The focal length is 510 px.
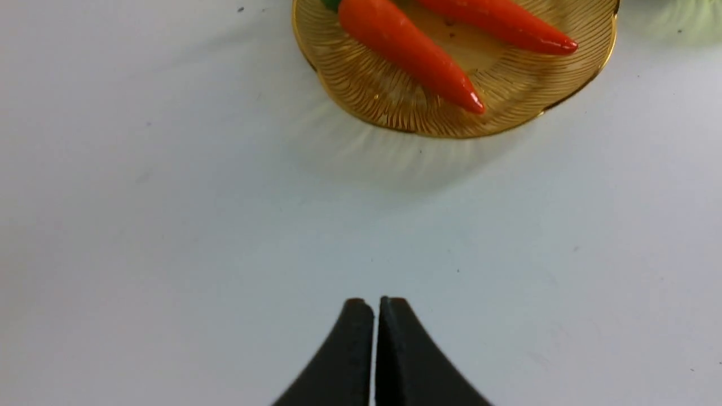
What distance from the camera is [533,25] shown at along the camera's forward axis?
15.24 inches

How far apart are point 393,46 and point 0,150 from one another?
0.35 meters

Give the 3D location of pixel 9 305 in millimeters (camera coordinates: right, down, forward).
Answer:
(-281, 77, 406)

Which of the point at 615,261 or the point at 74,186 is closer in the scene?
the point at 615,261

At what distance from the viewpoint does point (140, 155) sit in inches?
17.01

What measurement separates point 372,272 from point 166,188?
7.30 inches

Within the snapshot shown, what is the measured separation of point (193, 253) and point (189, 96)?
14.0cm

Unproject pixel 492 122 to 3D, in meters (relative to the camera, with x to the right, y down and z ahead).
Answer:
(0.096, -0.065, 0.379)

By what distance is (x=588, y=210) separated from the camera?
14.66 inches

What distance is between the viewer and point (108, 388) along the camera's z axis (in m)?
0.38

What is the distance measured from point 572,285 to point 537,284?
0.02 m

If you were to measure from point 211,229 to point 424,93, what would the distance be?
0.660 feet

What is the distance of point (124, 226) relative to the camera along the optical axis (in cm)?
41.5

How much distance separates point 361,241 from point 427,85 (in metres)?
0.13

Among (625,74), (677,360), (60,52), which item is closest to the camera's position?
(677,360)

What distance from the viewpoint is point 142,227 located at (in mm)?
413

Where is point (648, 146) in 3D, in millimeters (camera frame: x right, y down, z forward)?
(212, -47, 381)

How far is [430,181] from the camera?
15.47 inches

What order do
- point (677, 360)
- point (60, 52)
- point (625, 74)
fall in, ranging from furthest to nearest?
point (60, 52) → point (625, 74) → point (677, 360)

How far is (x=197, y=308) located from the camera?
1.271ft

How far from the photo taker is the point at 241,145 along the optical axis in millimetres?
423

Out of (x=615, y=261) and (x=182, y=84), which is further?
(x=182, y=84)
